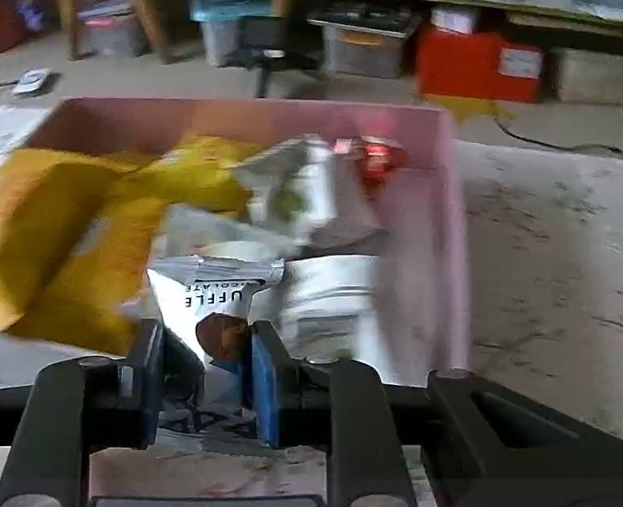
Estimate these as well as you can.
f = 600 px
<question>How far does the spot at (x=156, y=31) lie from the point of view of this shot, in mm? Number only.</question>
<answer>1093</answer>
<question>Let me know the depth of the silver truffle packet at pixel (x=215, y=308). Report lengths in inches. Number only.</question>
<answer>5.3</answer>
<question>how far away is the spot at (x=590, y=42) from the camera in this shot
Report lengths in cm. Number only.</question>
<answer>93.8</answer>
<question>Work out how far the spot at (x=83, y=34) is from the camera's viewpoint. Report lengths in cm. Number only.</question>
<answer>114.7</answer>
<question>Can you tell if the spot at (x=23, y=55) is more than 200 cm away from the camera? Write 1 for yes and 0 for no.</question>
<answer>0</answer>
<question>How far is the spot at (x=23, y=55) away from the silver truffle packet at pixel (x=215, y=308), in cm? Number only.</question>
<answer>131.0</answer>
